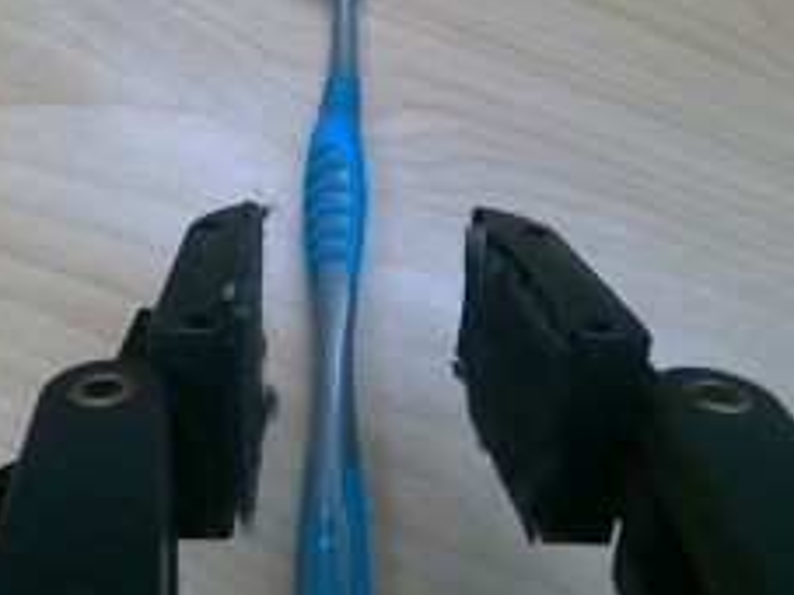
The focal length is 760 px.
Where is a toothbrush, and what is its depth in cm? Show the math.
Location: (330, 236)
Opposite edges: (306, 260), (362, 260)
Size in pixels = 362 - 306 = 56 px
Actual size ≈ 1.1 cm
Depth = focal length × actual size / size in pixels = 760 × 1.1 / 56 = 14.9 cm
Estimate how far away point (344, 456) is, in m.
0.138
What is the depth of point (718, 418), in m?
0.067
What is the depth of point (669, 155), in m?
0.168
